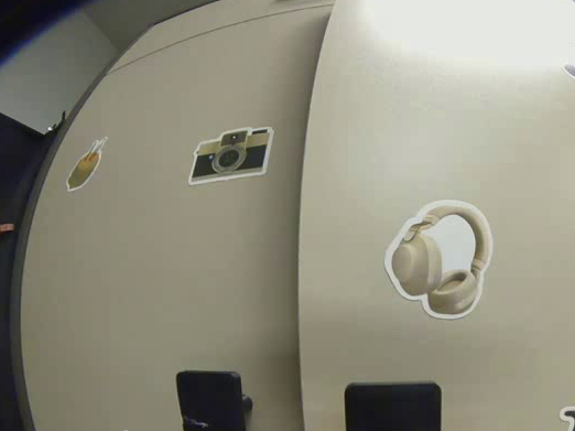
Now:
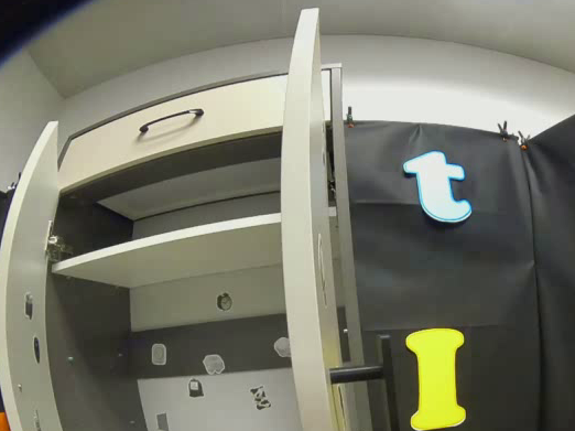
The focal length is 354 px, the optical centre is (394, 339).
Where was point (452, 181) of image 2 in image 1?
out of view
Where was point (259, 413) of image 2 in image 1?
hidden
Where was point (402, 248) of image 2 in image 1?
hidden
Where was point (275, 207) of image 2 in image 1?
hidden
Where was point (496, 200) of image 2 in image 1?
out of view
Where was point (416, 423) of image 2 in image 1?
out of view
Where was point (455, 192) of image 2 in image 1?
out of view
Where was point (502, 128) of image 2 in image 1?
out of view
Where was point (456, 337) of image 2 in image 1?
out of view
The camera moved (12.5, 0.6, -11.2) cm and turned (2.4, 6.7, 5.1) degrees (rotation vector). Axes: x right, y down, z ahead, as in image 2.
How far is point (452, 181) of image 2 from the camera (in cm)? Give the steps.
Same point in image 1: out of view, so can't triangulate
Depth ≈ 92.4 cm
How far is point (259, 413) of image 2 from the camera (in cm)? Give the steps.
Same point in image 1: hidden, so can't triangulate
Depth ≈ 66.8 cm
